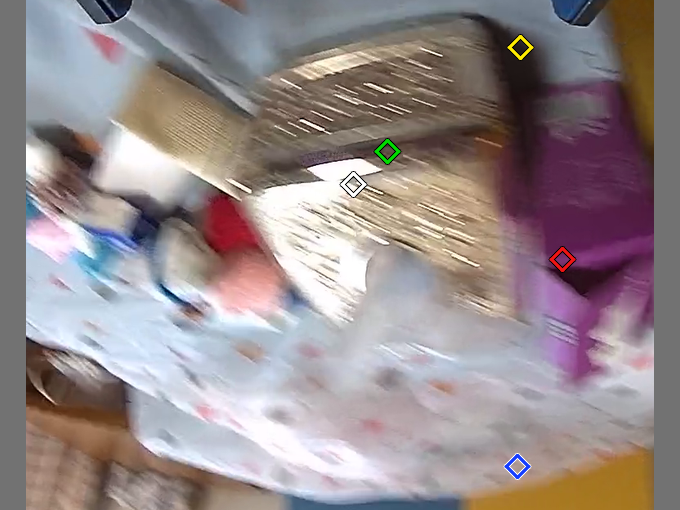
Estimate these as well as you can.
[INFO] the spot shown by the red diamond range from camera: 187 millimeters
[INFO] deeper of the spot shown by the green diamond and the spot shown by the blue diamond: the spot shown by the blue diamond
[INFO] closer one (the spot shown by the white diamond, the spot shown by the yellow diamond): the spot shown by the white diamond
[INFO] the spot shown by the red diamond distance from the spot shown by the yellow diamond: 118 millimeters
